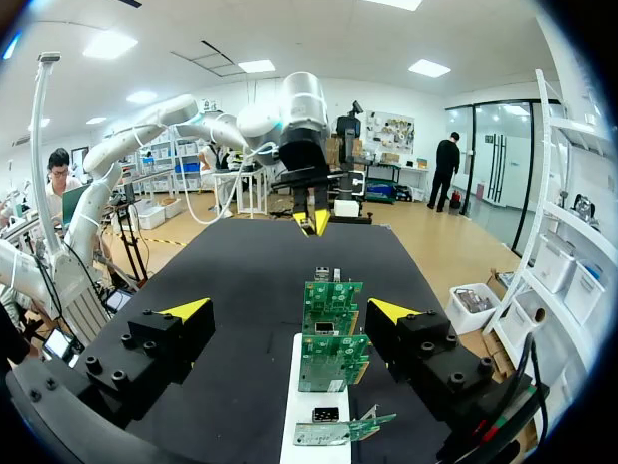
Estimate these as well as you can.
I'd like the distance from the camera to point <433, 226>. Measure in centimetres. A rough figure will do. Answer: 284 centimetres
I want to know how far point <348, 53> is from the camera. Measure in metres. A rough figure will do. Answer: 2.50 metres
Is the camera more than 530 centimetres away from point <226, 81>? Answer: no
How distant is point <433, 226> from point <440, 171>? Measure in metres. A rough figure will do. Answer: 1.03 metres
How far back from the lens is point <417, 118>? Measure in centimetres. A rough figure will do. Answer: 378 centimetres
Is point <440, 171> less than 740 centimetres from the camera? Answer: yes
